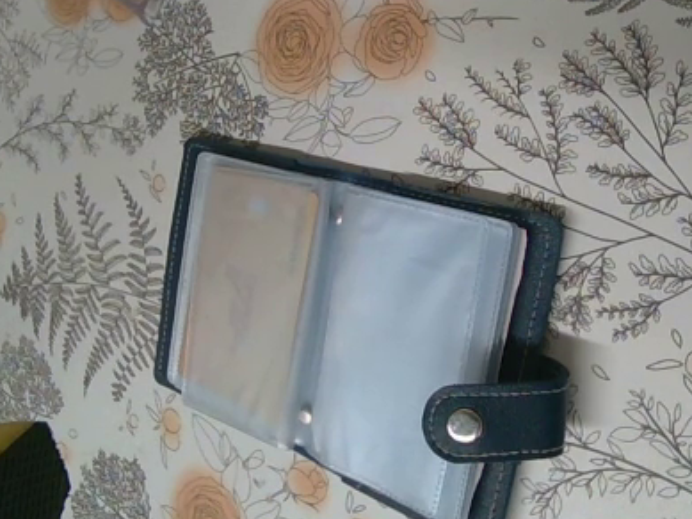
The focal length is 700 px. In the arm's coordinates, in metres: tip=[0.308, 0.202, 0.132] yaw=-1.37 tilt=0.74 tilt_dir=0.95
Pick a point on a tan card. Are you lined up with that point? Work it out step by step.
Tan card: pixel (241, 285)
Where the gripper would land if it went straight down: (623, 336)
Error right in the picture ≈ -0.134 m
Error up in the picture ≈ 0.013 m
Picture right, in the arm's axes = (cos(yaw), sin(yaw)) = (cos(-1.37), sin(-1.37)) = (0.199, -0.980)
Picture up, in the arm's axes = (-sin(yaw), cos(yaw)) = (0.980, 0.199)
Move = error right * picture right + error up * picture up = -0.134 * (0.199, -0.980) + 0.013 * (0.980, 0.199) = (-0.014, 0.134) m
New position = tip + move = (0.308, 0.202) + (-0.014, 0.134) = (0.294, 0.336) m
Distance to move = sqrt((-0.014)^2 + 0.134^2) = 0.135 m
Lined up (within 0.02 m)? 0.135 >= 0.02, so no
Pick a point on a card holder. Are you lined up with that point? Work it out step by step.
Card holder: pixel (354, 365)
Where the gripper would land if it went straight down: (623, 336)
Error right in the picture ≈ -0.084 m
Error up in the picture ≈ -0.012 m
Picture right, in the arm's axes = (cos(yaw), sin(yaw)) = (cos(-1.37), sin(-1.37)) = (0.199, -0.980)
Picture up, in the arm's axes = (-sin(yaw), cos(yaw)) = (0.980, 0.199)
Move = error right * picture right + error up * picture up = -0.084 * (0.199, -0.980) + (-0.012) * (0.980, 0.199) = (-0.028, 0.080) m
New position = tip + move = (0.308, 0.202) + (-0.028, 0.080) = (0.280, 0.282) m
Distance to move = sqrt((-0.028)^2 + 0.080^2) = 0.085 m
Lined up (within 0.02 m)? 0.085 >= 0.02, so no
